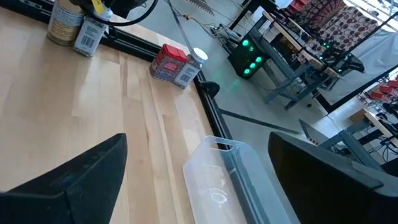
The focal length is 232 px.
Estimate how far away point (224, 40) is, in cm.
429.5
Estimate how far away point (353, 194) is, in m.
0.062
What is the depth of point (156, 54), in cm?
63.7
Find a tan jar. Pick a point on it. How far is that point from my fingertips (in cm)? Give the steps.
Where the fingertips would meet: pixel (195, 147), depth ≈ 10.9 cm
Tan jar: pixel (62, 21), depth ≈ 44.4 cm
Forward = object depth - fingertip depth = 44.4 - 10.9 = 33.5 cm
Right of the fingertips ≈ -22.5 cm
Down from the fingertips ≈ -18.8 cm
Total distance = sqrt(forward^2 + right^2 + down^2) = sqrt(33.5^2 + (-22.5)^2 + (-18.8)^2) = 44.5 cm
